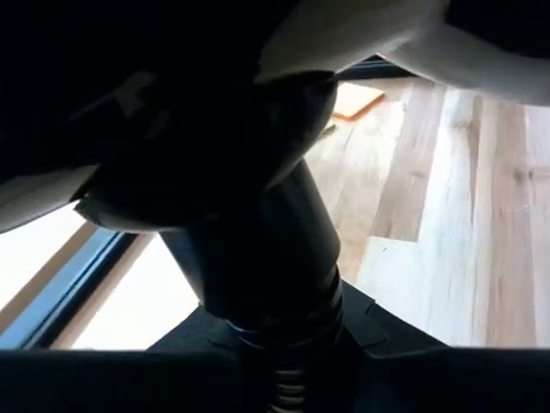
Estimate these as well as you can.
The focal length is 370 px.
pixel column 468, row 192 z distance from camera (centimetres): 39
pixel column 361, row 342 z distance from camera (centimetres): 6
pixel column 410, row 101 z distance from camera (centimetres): 53
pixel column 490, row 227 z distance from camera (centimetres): 35
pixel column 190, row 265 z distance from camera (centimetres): 7
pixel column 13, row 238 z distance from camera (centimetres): 56
